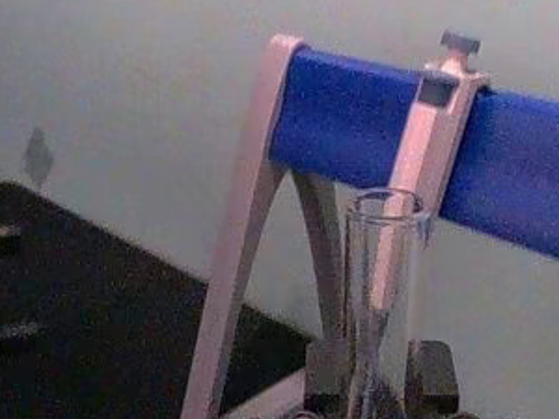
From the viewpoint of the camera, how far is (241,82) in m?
0.626

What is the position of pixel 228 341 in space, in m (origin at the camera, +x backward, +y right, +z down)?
(-0.464, -0.030, 0.080)

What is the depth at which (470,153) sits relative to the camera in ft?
1.144

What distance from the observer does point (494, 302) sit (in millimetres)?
501

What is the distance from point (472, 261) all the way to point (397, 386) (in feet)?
1.235

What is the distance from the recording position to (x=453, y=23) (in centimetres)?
46.8

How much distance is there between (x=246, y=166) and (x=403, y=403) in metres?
0.307

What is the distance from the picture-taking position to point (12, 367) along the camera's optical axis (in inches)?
23.09

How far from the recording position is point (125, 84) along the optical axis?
2.432 ft

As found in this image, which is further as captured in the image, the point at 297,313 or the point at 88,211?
the point at 88,211

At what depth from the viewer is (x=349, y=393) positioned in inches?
5.74

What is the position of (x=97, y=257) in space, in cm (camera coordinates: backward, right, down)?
(-76.2, -18.0, 4.7)

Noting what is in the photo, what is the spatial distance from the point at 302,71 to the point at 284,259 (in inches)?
9.91

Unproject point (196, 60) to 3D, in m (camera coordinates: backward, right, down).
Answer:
(-0.658, -0.074, -0.134)

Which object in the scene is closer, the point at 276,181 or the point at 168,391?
the point at 276,181

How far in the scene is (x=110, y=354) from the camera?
60.5cm

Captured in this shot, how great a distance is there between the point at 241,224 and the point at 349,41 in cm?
17.4

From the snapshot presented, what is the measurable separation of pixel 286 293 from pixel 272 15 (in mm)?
239

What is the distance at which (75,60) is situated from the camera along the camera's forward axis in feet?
2.592

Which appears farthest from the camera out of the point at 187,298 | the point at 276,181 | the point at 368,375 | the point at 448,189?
the point at 187,298

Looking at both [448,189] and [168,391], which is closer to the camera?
[448,189]

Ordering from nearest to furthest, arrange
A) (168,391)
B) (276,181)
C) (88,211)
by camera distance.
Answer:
1. (276,181)
2. (168,391)
3. (88,211)

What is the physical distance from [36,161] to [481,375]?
60.0cm
